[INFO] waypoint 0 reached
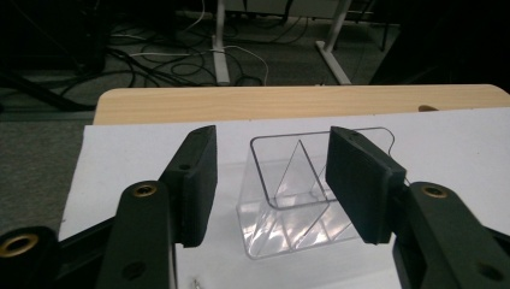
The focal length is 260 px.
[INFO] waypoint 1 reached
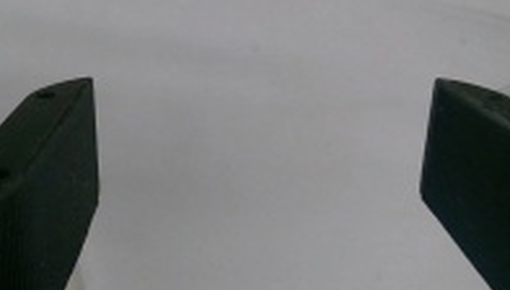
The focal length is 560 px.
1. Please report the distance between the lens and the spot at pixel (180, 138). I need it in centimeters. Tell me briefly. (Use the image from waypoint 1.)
Around 21.3 centimetres.
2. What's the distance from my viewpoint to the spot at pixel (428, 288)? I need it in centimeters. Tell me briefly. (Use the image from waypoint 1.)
About 23.8 centimetres from the camera.
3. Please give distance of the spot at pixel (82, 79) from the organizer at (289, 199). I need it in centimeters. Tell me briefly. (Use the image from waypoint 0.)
My estimate is 139.3 centimetres.
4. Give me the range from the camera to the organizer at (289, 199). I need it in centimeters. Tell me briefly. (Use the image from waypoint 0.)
Depth: 28.6 centimetres.
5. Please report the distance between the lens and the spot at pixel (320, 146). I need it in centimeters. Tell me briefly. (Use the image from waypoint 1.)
Maybe 23.8 centimetres.
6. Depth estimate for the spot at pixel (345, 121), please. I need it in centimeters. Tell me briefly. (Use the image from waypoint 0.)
About 38.5 centimetres.
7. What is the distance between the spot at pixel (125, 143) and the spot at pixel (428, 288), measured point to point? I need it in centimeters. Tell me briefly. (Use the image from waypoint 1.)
Straight line: 13.6 centimetres.
